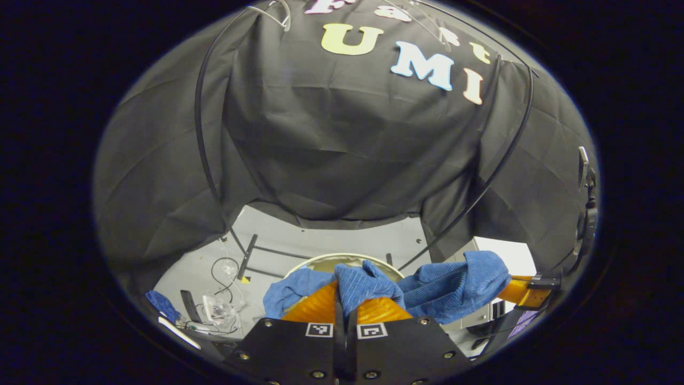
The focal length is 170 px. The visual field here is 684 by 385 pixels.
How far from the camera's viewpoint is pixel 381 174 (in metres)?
1.012

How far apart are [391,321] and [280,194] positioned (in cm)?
108.5

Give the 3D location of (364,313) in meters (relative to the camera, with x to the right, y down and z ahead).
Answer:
(0.014, 0.084, 0.082)

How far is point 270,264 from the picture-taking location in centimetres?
95.5

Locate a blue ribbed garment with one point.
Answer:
(449, 286)

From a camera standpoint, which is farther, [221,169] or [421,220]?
[421,220]

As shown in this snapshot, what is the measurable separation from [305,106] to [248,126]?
0.332 m

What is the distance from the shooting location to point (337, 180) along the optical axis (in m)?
1.009

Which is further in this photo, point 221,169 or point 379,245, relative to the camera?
point 379,245

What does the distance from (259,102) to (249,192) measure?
66.3 centimetres

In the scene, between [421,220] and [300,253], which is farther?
[421,220]

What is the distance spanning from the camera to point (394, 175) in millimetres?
1024

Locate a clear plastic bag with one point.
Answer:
(219,307)

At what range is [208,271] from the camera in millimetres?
786

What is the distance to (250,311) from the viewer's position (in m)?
0.673

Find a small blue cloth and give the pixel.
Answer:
(160, 305)

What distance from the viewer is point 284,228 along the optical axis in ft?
3.894

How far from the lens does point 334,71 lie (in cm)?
61.4

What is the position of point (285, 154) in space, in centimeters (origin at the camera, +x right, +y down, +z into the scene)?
(-31.5, -25.2, 86.8)

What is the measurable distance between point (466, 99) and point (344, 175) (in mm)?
989
